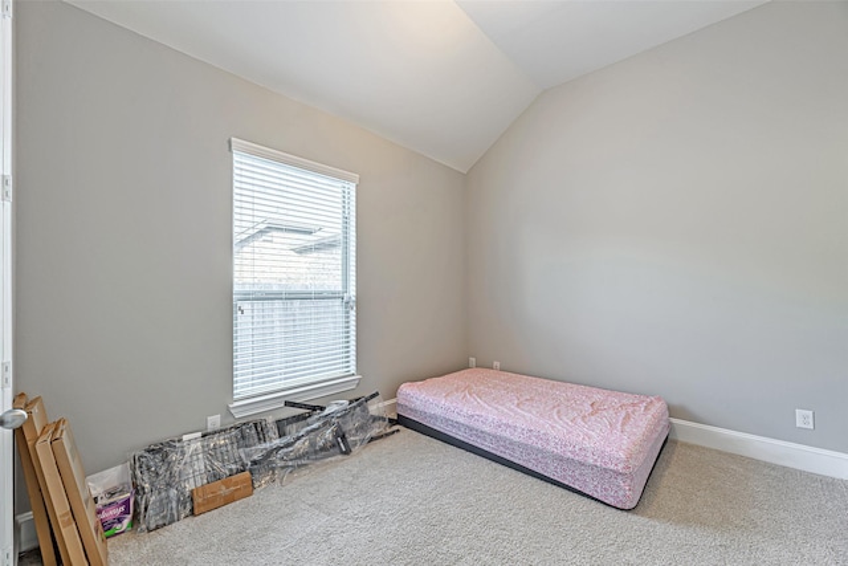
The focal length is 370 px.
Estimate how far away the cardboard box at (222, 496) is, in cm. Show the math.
Endpoints: (191, 502), (252, 482)
Real size ≈ 35.6 cm
Size in pixels = √((252 - 191)² + (502 - 482)²) = 64 px
Distance from the camera = focal length · real size / size in pixels = 370 · 35.6 / 64 = 205.8 cm
